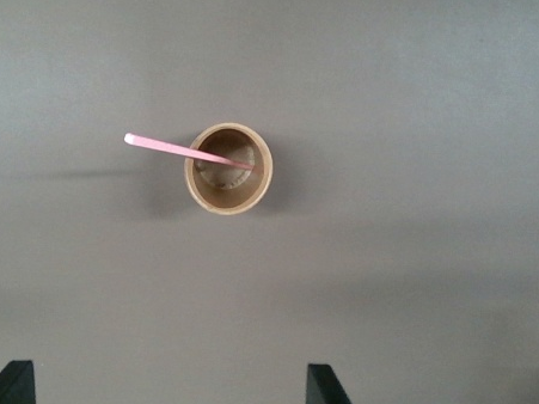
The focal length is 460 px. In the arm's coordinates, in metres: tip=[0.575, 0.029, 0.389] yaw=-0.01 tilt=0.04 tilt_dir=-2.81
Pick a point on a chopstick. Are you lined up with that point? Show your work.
Chopstick: at (178, 150)
Spot straight below the gripper: (204, 213)
Offset right in the picture ~ -0.019 m
Offset up in the picture ~ 0.076 m
Picture right, in the arm's axes = (cos(yaw), sin(yaw)) = (cos(-0.01), sin(-0.01)) = (1.000, -0.010)
Picture up, in the arm's axes = (-sin(yaw), cos(yaw)) = (0.010, 1.000)
Move = offset right * picture right + offset up * picture up = -0.019 * (1.000, -0.010) + 0.076 * (0.010, 1.000) = (-0.018, 0.076) m
New position = tip + move = (0.575, 0.029) + (-0.018, 0.076) = (0.557, 0.105) m
Distance to move = sqrt((-0.018)**2 + 0.076**2) = 0.078 m
Lined up (within 0.02 m)? 0.078 >= 0.02, so no
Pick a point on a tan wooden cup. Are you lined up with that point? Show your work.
Tan wooden cup: at (230, 170)
Spot straight below the gripper: (204, 213)
Offset right in the picture ~ 0.030 m
Offset up in the picture ~ 0.051 m
Picture right, in the arm's axes = (cos(yaw), sin(yaw)) = (cos(-0.01), sin(-0.01)) = (1.000, -0.010)
Picture up, in the arm's axes = (-sin(yaw), cos(yaw)) = (0.010, 1.000)
Move = offset right * picture right + offset up * picture up = 0.030 * (1.000, -0.010) + 0.051 * (0.010, 1.000) = (0.031, 0.051) m
New position = tip + move = (0.575, 0.029) + (0.031, 0.051) = (0.606, 0.080) m
Distance to move = sqrt(0.031**2 + 0.051**2) = 0.060 m
Lined up (within 0.02 m)? 0.060 >= 0.02, so no
